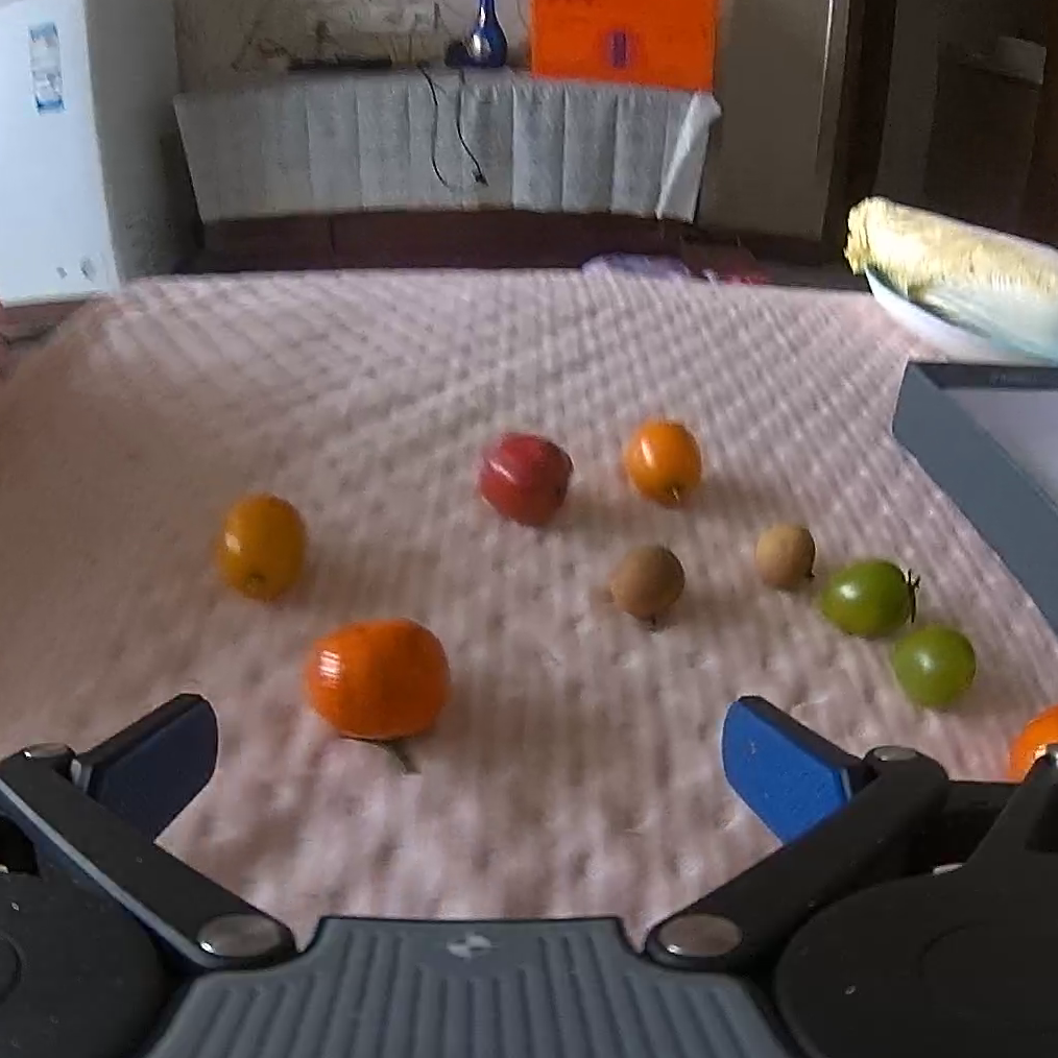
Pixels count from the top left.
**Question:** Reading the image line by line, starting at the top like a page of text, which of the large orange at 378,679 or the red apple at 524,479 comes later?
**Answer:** The large orange

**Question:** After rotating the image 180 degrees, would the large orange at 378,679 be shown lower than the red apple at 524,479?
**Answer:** No

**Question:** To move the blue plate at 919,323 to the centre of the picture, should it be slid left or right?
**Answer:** Left

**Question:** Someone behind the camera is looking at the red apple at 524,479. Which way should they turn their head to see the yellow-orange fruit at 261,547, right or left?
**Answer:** Left

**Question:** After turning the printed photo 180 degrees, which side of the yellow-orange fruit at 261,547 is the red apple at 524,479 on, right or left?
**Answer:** Left

